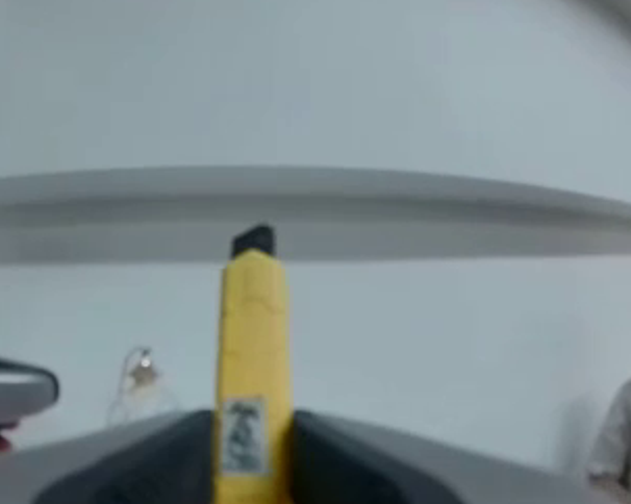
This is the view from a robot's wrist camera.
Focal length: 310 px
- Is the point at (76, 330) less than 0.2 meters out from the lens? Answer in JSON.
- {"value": false}
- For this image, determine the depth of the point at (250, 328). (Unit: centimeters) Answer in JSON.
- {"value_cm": 11.8}
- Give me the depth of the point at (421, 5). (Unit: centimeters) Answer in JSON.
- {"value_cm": 79.8}
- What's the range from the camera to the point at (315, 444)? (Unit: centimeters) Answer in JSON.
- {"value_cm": 9.3}
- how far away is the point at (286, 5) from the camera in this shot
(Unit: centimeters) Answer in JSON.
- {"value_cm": 66.0}
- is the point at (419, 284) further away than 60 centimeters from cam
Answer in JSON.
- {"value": true}
